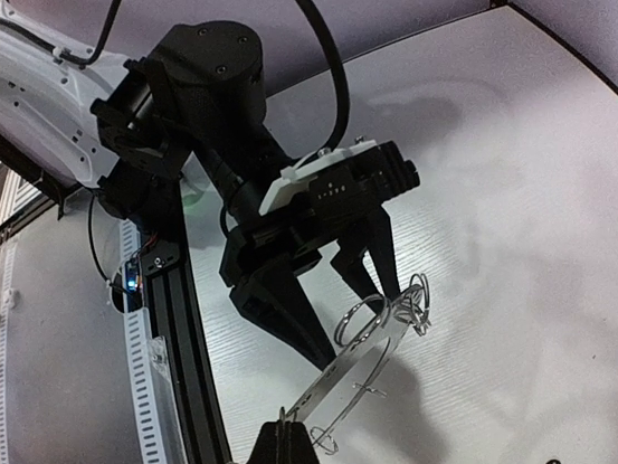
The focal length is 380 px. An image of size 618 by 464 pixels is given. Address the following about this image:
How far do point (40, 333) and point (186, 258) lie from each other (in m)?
0.334

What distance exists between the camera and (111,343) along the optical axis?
0.495 metres

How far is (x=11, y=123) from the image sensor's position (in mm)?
535

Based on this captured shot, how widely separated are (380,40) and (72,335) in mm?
763

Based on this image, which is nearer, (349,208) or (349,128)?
(349,208)

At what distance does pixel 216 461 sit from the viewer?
0.377m

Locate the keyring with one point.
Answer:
(352,360)

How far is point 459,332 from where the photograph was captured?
37.4 centimetres

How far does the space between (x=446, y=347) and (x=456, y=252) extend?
0.360 feet

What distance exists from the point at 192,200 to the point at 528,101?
53.6 cm

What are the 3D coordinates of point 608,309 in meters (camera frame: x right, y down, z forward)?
(0.331, 0.081, 0.327)

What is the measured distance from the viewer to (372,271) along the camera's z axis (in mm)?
404

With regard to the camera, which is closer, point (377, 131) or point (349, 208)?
point (349, 208)

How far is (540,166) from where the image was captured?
1.418 feet

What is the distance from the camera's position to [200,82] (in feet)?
0.616

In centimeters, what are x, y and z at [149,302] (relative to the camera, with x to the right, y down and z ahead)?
(-22.9, 10.1, 51.1)

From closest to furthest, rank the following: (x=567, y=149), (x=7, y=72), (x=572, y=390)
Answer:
1. (x=7, y=72)
2. (x=572, y=390)
3. (x=567, y=149)

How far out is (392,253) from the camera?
24.9 cm
